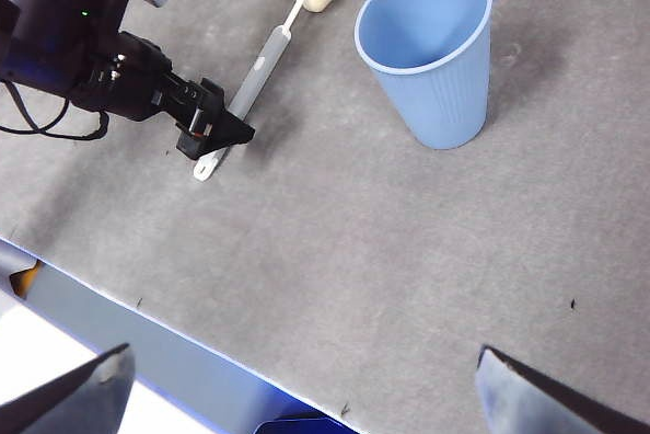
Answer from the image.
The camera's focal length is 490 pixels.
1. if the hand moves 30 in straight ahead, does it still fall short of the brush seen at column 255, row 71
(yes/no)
No
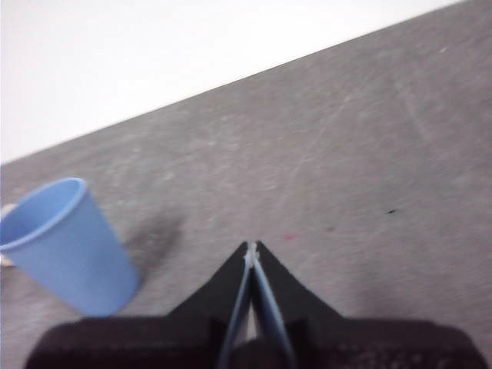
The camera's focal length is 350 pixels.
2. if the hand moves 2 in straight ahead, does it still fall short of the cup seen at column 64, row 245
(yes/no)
Yes
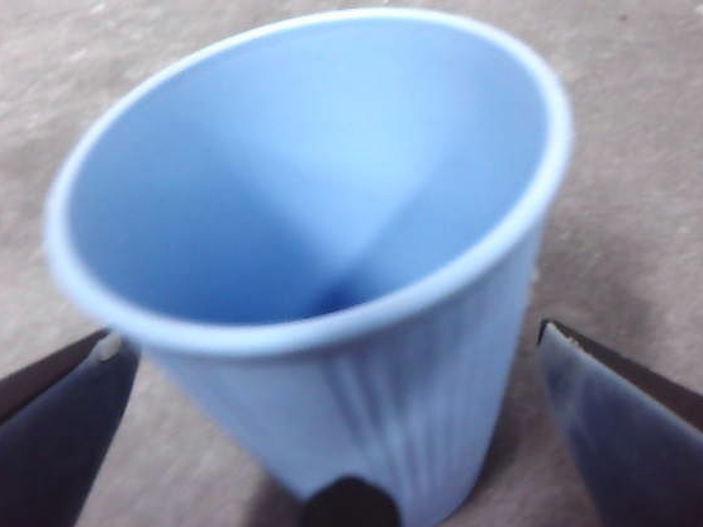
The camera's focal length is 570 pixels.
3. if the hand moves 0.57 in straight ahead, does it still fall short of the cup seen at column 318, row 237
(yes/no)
Yes
